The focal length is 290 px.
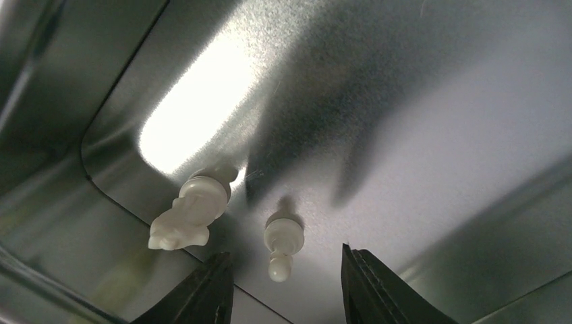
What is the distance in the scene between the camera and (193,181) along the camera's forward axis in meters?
0.108

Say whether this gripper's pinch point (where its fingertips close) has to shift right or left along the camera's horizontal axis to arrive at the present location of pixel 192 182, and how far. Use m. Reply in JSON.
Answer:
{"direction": "left", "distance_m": 0.037}

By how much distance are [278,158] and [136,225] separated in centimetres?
6.8

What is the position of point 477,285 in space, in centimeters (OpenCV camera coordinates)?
(8.6, 5.4, 12.9)

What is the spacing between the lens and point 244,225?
12.4 cm

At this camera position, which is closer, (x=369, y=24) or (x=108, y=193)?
(x=369, y=24)

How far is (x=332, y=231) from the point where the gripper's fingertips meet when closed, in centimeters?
3.3

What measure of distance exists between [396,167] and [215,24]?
0.081 meters

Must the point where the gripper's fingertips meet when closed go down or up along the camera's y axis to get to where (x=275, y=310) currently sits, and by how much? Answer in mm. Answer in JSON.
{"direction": "down", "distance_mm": 39}

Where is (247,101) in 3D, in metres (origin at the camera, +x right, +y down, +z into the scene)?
(-0.014, -0.022, 0.101)

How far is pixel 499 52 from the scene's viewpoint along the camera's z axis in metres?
0.091

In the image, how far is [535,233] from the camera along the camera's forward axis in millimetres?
117

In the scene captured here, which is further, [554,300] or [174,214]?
[554,300]

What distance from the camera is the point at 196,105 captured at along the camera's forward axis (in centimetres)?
10.3

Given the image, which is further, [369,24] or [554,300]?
[554,300]

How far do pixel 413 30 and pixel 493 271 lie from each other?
4.26 inches

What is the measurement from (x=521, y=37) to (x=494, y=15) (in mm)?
11

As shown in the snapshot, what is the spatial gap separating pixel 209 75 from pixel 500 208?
121mm

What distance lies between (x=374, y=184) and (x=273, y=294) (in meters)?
0.073

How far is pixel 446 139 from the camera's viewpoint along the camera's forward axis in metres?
0.104

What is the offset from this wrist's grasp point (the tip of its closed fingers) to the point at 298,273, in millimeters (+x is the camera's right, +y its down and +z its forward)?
(3, 16, 37)

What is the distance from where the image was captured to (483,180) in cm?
10.9

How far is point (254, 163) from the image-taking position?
0.111 meters

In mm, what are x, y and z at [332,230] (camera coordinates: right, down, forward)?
(19, 28, 122)

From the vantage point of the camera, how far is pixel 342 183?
0.113 m
